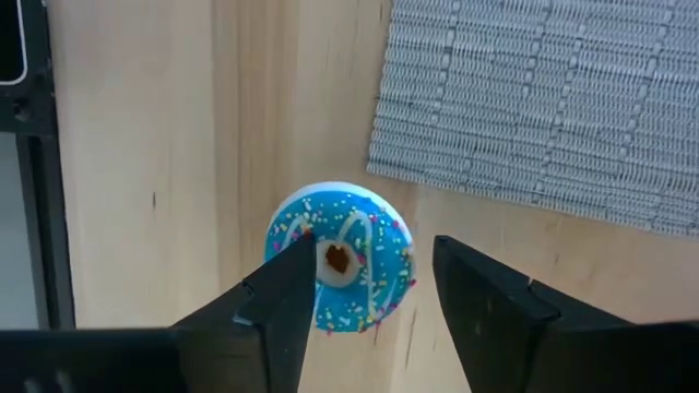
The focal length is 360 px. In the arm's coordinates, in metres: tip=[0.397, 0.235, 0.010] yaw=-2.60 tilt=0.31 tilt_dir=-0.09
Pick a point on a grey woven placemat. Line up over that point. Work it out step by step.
Grey woven placemat: pixel (568, 109)
Where the gripper would land: (380, 257)
Error right in the image ≈ 0.052 m
Error up in the image ≈ 0.044 m
Image right, in the arm's axes = (cos(yaw), sin(yaw)) = (cos(-2.60), sin(-2.60)) = (-0.857, -0.516)
Image up, in the arm's axes = (-sin(yaw), cos(yaw)) = (0.516, -0.857)
Move = error right × image right + error up × image up = 0.052 × (-0.857, -0.516) + 0.044 × (0.516, -0.857) = (-0.022, -0.065) m
Goal = tip + move = (0.397, 0.235) + (-0.022, -0.065) = (0.375, 0.170) m
Length of the move = √((-0.022)² + (-0.065)²) = 0.069 m
Lined up already (within 0.02 m)? 0.069 ≥ 0.02, so no
